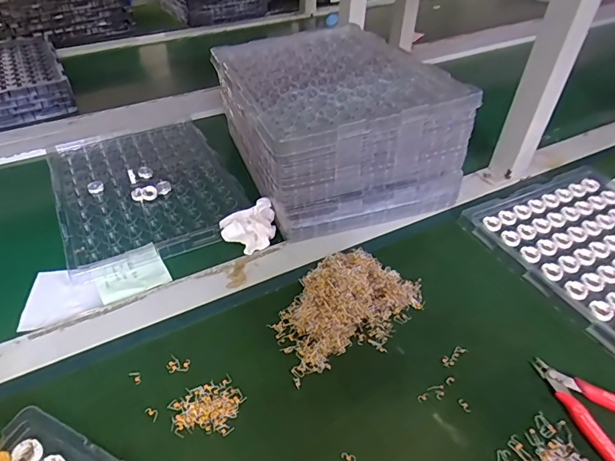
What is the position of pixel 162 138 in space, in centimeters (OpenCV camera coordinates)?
(-26.4, -16.8, 77.4)

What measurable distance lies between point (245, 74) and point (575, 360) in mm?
544

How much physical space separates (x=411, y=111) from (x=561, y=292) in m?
0.26

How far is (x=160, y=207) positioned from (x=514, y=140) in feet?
1.72

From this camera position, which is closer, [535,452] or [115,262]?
[535,452]

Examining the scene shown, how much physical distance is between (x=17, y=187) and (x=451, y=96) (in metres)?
0.66

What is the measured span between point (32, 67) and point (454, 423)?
1.02m

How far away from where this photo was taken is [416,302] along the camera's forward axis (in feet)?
1.64

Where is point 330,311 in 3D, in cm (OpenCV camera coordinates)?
(2.3, 8.2, 44.6)

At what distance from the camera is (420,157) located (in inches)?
22.05

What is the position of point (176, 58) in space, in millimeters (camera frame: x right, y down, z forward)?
(-388, -506, 1254)

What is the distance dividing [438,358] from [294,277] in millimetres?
179

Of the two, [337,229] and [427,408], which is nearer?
[427,408]

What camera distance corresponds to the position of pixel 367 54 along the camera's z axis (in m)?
0.68

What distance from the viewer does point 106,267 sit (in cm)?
53.3

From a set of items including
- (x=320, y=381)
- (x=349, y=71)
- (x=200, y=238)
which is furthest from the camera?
(x=349, y=71)

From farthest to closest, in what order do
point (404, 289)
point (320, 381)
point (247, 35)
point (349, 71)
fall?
point (247, 35) > point (349, 71) > point (404, 289) > point (320, 381)

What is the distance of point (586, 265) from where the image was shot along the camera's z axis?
54.8 centimetres

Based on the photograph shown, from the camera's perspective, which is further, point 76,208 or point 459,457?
point 76,208

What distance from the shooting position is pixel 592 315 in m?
0.49

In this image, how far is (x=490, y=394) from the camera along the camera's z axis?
427 millimetres

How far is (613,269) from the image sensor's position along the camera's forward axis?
21.40 inches

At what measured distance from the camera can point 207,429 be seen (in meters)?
0.38
